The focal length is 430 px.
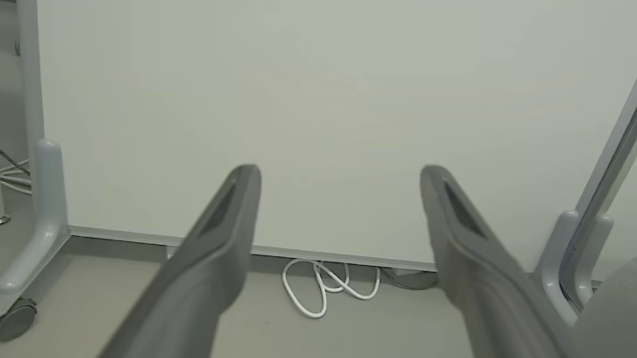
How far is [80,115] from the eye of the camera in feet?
2.311

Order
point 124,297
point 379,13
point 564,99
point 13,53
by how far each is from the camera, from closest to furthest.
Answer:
1. point 379,13
2. point 564,99
3. point 124,297
4. point 13,53

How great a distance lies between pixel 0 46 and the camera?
1888 mm

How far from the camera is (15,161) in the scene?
1.107 meters

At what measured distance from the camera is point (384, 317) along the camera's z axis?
82.7cm

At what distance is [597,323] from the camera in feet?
1.947

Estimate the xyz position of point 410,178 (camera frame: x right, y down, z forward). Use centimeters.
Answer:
(16.8, -0.1, 76.3)

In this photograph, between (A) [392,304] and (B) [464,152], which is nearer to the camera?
(B) [464,152]

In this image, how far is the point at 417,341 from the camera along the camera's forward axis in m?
0.785

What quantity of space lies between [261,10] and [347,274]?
1.802ft

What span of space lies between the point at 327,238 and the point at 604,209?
1.806ft

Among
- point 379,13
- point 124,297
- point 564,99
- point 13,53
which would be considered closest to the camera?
point 379,13

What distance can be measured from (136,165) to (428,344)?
60.4 centimetres

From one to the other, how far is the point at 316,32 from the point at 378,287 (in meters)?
0.531

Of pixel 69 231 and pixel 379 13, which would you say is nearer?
pixel 379 13

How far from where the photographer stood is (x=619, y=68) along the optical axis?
66.5cm

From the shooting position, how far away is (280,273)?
2.922 feet

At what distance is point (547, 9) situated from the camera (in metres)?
0.619

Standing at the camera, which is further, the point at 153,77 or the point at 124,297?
the point at 124,297

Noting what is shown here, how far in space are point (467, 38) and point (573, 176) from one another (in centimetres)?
35.3

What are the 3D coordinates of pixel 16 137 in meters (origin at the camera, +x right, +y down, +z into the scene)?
(-0.840, -0.118, 1.242)

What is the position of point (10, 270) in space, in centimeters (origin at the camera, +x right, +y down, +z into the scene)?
(-47.1, 14.0, 69.5)

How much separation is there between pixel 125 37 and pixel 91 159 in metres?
0.222
